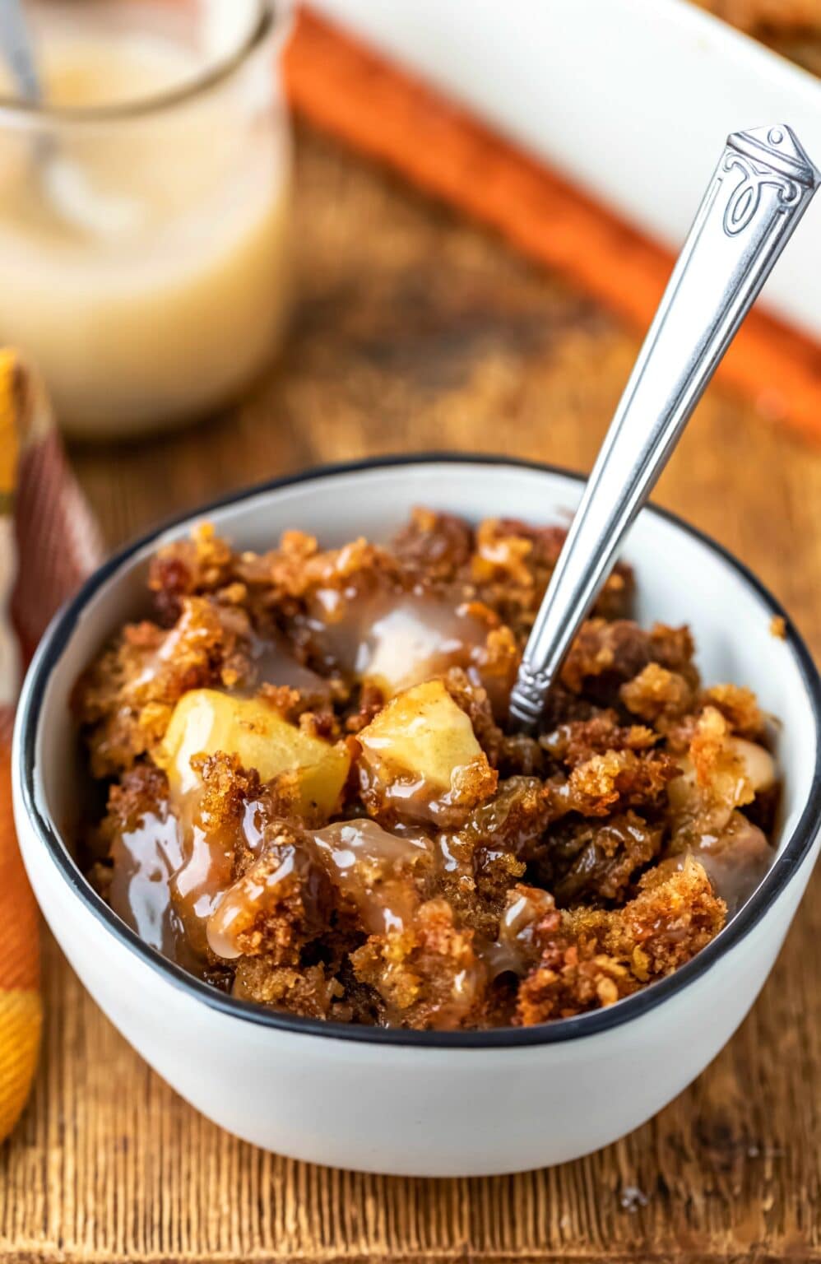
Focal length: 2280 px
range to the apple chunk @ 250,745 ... 0.34 m
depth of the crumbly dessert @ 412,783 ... 0.33 m
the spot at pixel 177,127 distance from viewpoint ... 0.45 m
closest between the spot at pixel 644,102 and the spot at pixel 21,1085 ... the spot at pixel 21,1085
